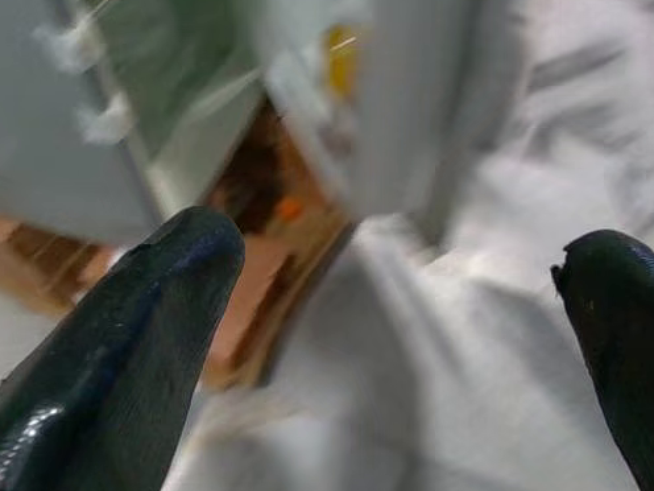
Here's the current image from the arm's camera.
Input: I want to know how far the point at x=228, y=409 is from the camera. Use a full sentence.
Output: Measured from the camera, the point at x=228, y=409 is 0.816 m away.
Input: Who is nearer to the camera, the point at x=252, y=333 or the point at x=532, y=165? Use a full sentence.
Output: Of the point at x=252, y=333 and the point at x=532, y=165, the one in front from the camera's view is the point at x=252, y=333.
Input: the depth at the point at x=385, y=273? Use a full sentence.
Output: By my estimate, the point at x=385, y=273 is 0.935 m from the camera.
